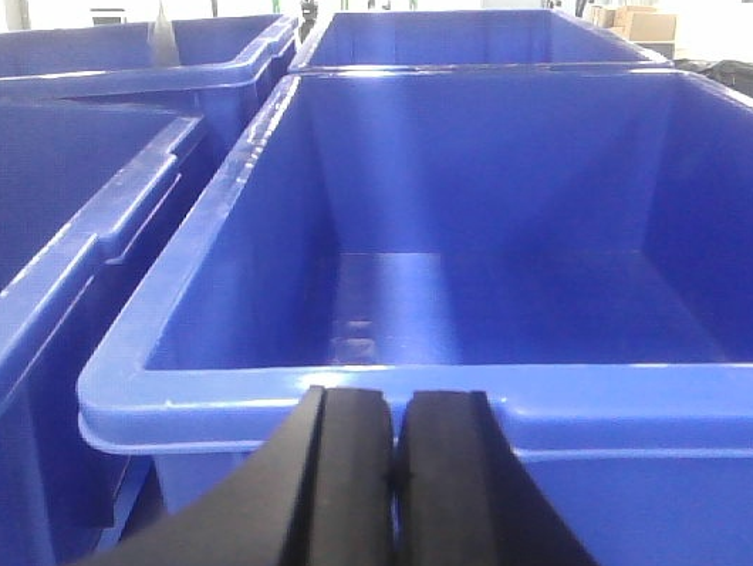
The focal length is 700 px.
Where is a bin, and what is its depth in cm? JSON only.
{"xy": [466, 37], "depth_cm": 101.0}
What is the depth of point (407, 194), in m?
0.642
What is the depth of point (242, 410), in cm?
18.9
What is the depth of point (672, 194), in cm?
59.8
